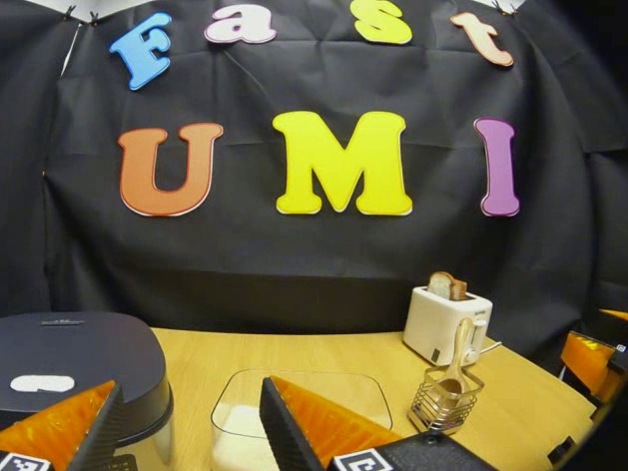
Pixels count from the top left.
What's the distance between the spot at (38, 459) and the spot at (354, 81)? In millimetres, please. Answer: 875 mm
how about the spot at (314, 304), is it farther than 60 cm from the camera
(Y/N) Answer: Y
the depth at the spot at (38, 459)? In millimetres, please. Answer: 38 mm
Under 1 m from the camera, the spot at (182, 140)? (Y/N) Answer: Y
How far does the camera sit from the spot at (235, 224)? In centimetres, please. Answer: 74.6 cm
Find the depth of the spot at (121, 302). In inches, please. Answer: 29.0 in
